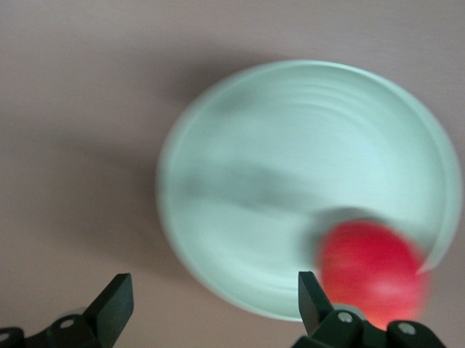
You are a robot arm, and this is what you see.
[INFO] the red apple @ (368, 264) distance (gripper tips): 10.5 cm
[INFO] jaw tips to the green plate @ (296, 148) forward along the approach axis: 7.2 cm
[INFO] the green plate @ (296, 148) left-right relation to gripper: right
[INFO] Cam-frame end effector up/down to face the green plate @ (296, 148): up
